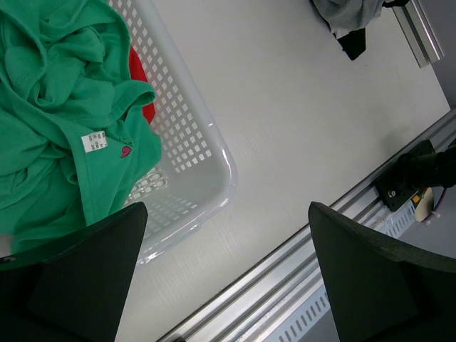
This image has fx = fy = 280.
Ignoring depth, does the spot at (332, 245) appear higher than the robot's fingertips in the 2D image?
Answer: No.
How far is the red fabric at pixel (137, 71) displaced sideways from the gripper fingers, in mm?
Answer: Left 97 mm.
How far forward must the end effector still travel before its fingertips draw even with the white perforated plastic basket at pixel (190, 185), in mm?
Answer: 110 mm.
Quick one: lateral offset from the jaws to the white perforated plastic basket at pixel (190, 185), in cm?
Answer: Left 4.3 cm.
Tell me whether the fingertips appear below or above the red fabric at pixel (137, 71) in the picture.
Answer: Below.
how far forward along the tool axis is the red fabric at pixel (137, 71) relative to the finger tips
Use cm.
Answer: 18.9 cm.
